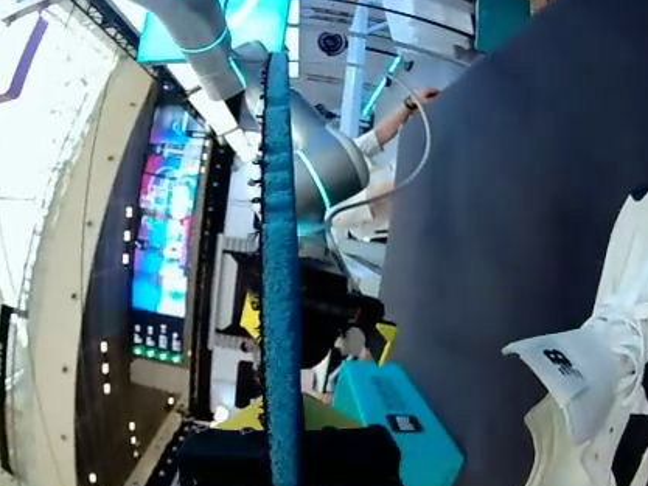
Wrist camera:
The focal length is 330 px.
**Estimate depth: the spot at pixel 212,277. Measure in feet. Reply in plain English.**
The range from the camera to the spot at pixel 212,277 is 21.2 ft.

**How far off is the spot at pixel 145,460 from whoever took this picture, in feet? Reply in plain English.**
Measured from the camera, the spot at pixel 145,460 is 18.0 ft away.

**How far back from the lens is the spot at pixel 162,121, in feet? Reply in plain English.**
From the lens, the spot at pixel 162,121 is about 19.0 ft away.

